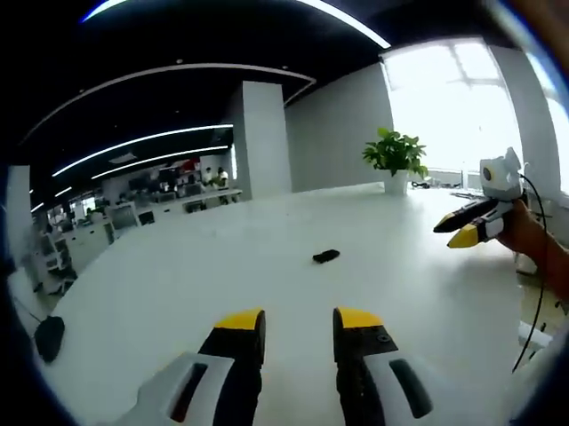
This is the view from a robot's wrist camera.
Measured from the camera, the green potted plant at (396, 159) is 791 mm away.
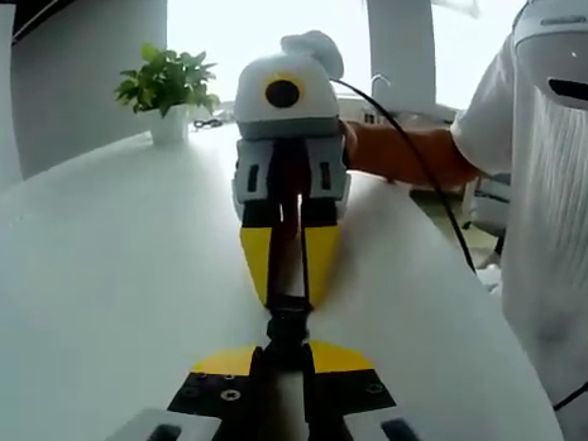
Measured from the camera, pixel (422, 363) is 114 mm away.
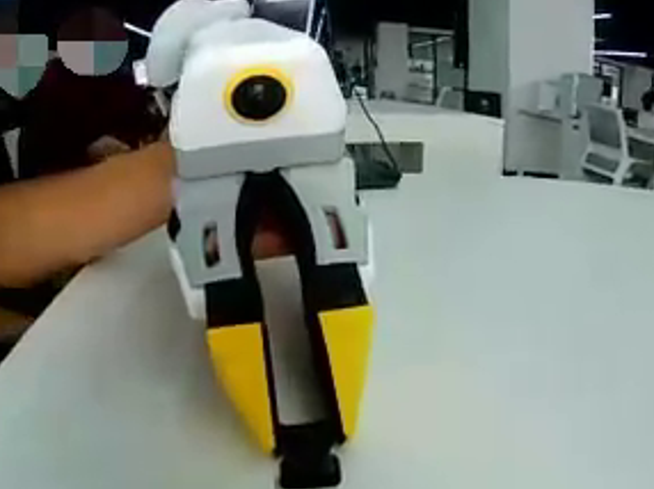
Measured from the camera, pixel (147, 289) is 305 mm away.
